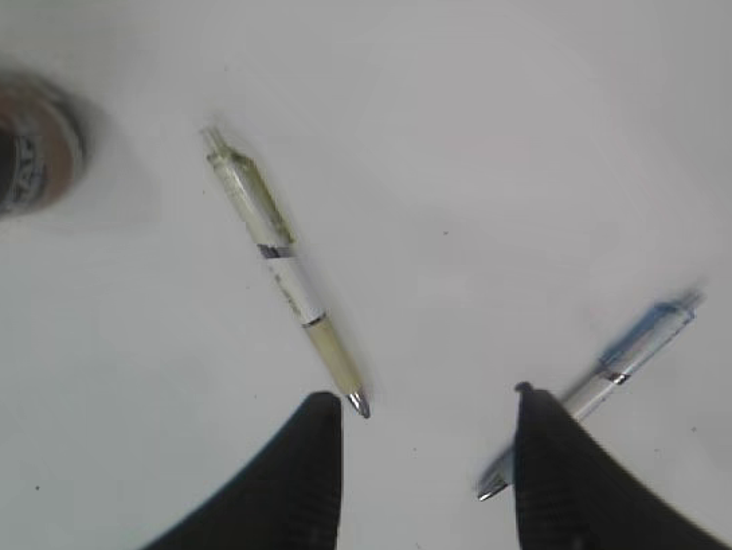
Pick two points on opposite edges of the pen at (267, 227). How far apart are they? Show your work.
True size ≈ 14.6 cm
Endpoints: (211, 126), (370, 409)
Apparent size = √((370 - 211)² + (409 - 126)²) = 325 px
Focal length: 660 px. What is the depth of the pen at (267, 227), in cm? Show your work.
Distance from the camera = focal length × true size / apparent size = 660 × 14.6 / 325 = 29.6 cm
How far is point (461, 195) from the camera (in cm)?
30.3
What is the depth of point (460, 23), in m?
0.29
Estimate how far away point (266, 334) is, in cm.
30.2
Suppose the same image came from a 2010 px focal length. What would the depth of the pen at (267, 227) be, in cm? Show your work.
Distance from the camera = focal length × true size / apparent size = 2010 × 14.6 / 325 = 90.3 cm
